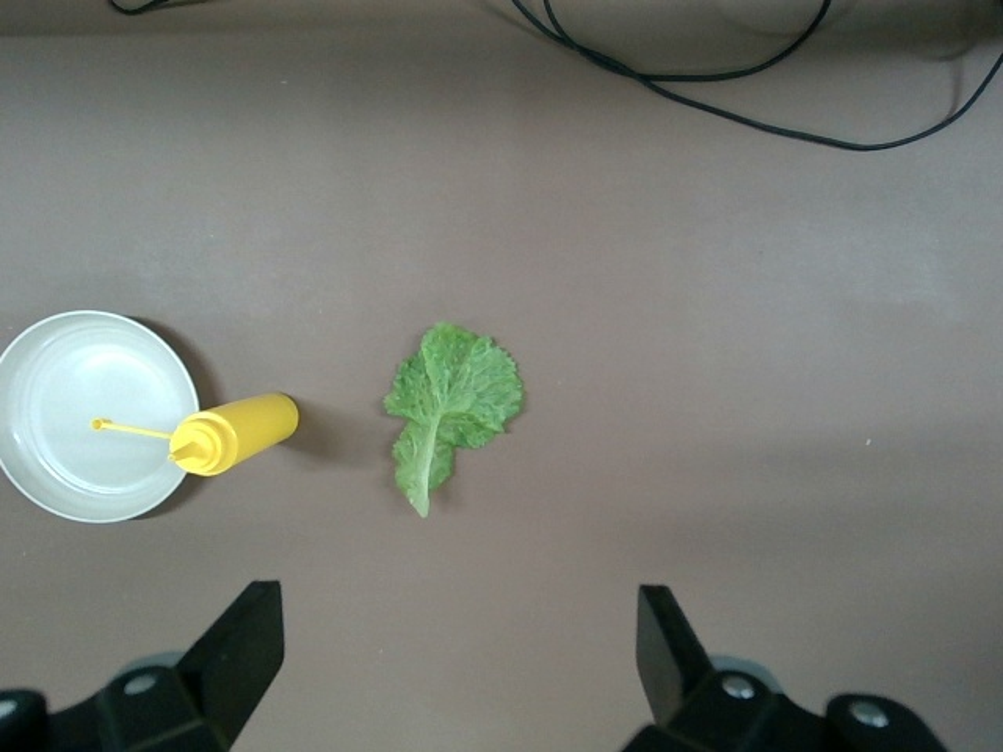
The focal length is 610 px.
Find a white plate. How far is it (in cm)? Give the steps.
Pixel: (82, 367)
Opposite edges: (98, 312), (98, 522)
Apparent size = 522 - 312 = 210 px
Real size ≈ 19.7 cm
Depth = focal length * real size / apparent size = 610 * 19.7 / 210 = 57.2 cm
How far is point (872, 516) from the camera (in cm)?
57.8
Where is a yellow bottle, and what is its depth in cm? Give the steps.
Pixel: (213, 439)
Opposite edges: (220, 406), (246, 458)
Apparent size = sqrt((246 - 220)^2 + (458 - 406)^2) = 58 px
Real size ≈ 4.4 cm
Depth = focal length * real size / apparent size = 610 * 4.4 / 58 = 46.3 cm
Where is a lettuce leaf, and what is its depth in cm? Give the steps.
Pixel: (458, 390)
Opposite edges: (395, 458), (496, 346)
Apparent size = sqrt((496 - 395)^2 + (458 - 346)^2) = 151 px
Real size ≈ 13.9 cm
Depth = focal length * real size / apparent size = 610 * 13.9 / 151 = 56.2 cm
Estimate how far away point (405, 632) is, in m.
0.594
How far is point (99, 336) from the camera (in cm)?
56.4
